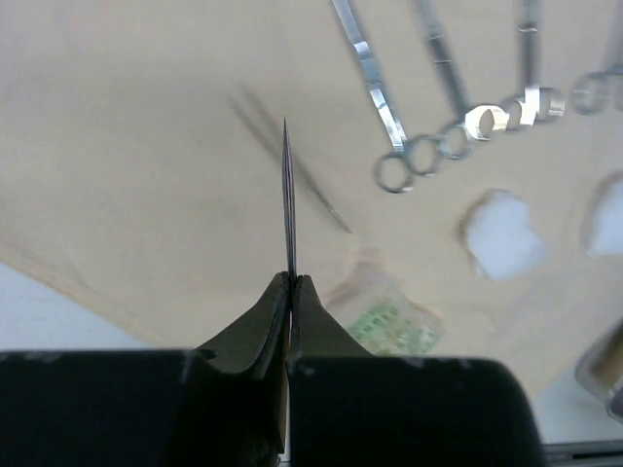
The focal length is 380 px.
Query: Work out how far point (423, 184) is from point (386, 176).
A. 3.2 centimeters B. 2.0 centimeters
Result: A.
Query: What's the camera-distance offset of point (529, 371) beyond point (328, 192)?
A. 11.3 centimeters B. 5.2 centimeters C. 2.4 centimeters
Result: A.
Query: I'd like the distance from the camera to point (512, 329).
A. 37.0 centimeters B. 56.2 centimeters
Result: A.
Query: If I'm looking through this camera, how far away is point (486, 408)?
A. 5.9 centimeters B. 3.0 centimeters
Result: B.
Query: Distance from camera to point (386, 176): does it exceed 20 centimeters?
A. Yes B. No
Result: A.
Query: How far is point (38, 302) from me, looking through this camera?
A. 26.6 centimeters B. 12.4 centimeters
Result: A.
